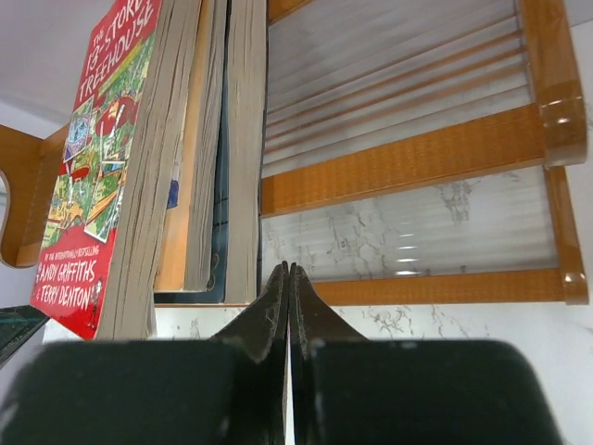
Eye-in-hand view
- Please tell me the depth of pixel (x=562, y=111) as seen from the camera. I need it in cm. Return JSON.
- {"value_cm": 11.3}
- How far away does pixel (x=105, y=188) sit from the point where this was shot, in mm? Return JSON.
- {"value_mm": 178}
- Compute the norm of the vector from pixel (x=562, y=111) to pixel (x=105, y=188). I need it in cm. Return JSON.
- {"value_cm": 19.0}
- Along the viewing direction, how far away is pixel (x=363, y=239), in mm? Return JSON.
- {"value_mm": 324}
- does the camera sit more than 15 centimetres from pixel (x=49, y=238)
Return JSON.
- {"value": true}
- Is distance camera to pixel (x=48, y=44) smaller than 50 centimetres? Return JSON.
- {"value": true}
